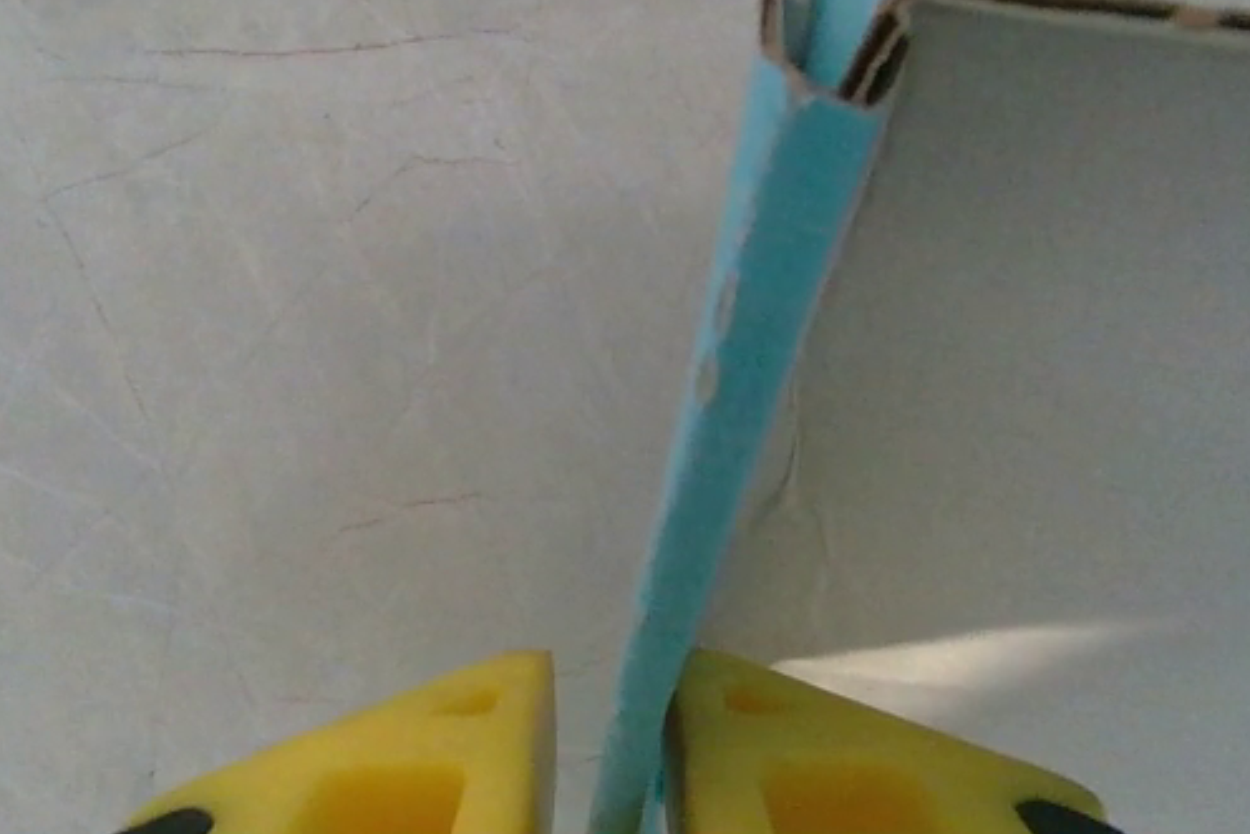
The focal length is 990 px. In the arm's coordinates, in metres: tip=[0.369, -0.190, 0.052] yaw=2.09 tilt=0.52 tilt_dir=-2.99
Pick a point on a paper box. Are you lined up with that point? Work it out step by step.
Paper box: at (1120, 356)
Where the gripper would land: (556, 619)
Gap right in the picture ≈ 0.076 m
Gap up in the picture ≈ 0.032 m
Picture right, in the arm's axes = (cos(yaw), sin(yaw)) = (cos(2.09), sin(2.09)) = (-0.496, 0.868)
Picture up, in the arm's axes = (-sin(yaw), cos(yaw)) = (-0.868, -0.496)
Move = gap right × picture right + gap up × picture up = 0.076 × (-0.496, 0.868) + 0.032 × (-0.868, -0.496) = (-0.065, 0.050) m
New position = tip + move = (0.369, -0.190) + (-0.065, 0.050) = (0.304, -0.140) m
Length of the move = √((-0.065)² + 0.050²) = 0.082 m
Lined up (within 0.02 m)? 0.082 ≥ 0.02, so no
